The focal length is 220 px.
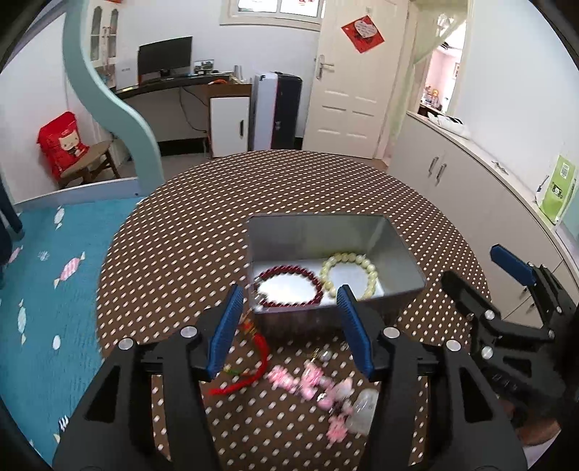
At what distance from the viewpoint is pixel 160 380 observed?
13.3cm

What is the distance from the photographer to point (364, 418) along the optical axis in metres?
0.126

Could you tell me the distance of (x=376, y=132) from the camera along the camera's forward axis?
2090 millimetres

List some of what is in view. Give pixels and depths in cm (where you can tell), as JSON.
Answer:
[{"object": "red tassel cord", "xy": [263, 354]}, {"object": "pale green bead bracelet", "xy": [362, 259]}, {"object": "open metal tin", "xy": [398, 246], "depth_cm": 19.9}, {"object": "brown dotted table", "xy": [290, 181], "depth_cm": 36.8}, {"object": "blue bed cover", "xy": [47, 290]}, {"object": "dark red bead bracelet", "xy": [290, 270]}]

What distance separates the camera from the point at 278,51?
1481 mm

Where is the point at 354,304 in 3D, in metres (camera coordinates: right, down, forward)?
(0.030, 0.032, 0.096)

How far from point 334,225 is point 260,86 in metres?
1.549

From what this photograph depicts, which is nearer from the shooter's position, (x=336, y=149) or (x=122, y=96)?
(x=122, y=96)

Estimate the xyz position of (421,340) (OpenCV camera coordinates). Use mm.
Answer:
(138, 112, 185)

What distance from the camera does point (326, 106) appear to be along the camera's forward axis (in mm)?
1850

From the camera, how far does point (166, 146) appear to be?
1.892m

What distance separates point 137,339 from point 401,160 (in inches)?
55.80

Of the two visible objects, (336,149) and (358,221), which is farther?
(336,149)

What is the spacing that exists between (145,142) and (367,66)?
2016 mm

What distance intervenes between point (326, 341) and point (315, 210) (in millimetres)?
189

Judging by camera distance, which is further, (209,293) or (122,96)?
(122,96)

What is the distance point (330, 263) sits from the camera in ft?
0.786

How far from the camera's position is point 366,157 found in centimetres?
229.9
